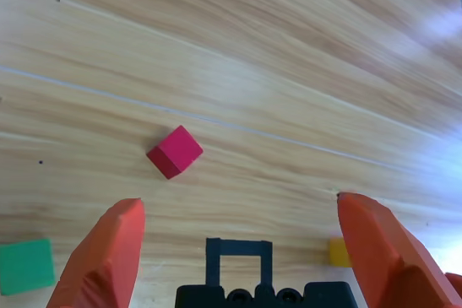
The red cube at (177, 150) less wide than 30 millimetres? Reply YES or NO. NO
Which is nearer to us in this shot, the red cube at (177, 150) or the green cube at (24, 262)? The green cube
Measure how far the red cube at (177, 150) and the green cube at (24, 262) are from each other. 18.0 centimetres
